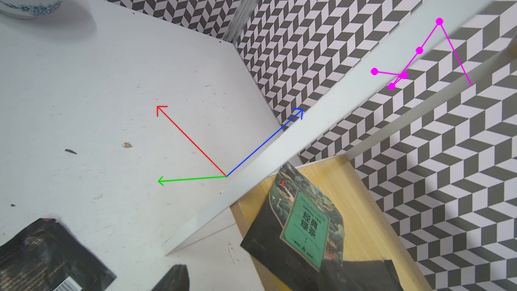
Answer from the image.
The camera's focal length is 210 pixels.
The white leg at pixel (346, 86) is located 8.6 centimeters from the end effector's fingertips.
